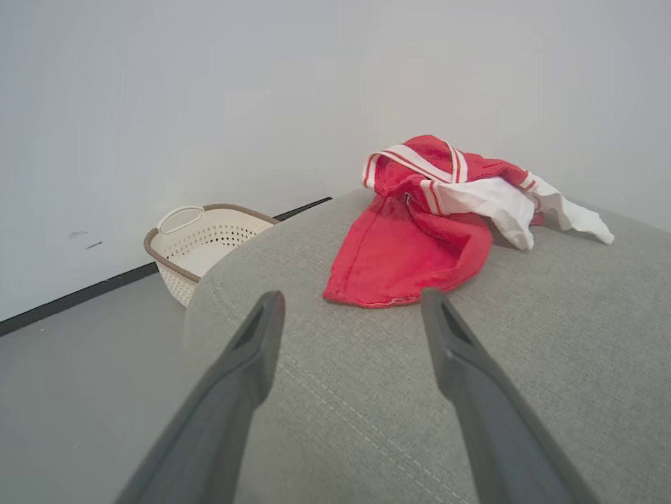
lens-to-pixel 590,113 distance ... 569 mm
pixel 590,113 to pixel 471,293 straight line ... 526 mm
pixel 471,293/pixel 472,173 closer to camera ... Pixel 471,293
pixel 670,325 distance to camera ... 251 mm
pixel 438,167 distance from lens ... 344 mm
pixel 644,256 depth estimate ... 325 mm
Euclidean pixel 670,325–pixel 611,279 ... 57 mm
depth reading for pixel 611,279 ... 294 mm
